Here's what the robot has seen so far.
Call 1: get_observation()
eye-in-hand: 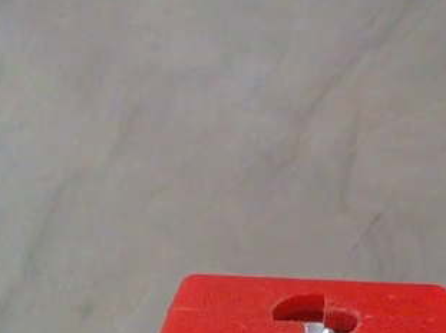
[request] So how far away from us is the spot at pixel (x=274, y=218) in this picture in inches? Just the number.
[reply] 11.1
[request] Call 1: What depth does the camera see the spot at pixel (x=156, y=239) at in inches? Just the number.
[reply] 11.8
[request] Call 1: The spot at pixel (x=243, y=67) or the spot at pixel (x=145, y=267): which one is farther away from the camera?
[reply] spot at pixel (x=243, y=67)
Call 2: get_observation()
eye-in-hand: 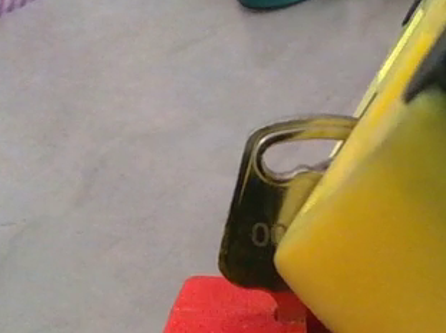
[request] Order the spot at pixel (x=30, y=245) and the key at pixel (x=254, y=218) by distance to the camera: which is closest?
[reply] key at pixel (x=254, y=218)
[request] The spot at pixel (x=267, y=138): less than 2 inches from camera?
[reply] no
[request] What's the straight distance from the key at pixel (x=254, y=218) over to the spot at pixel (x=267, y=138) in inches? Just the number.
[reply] 0.4
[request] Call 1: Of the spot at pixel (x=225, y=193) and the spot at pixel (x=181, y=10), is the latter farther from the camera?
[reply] yes
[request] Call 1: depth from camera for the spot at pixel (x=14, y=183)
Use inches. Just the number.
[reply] 14.3
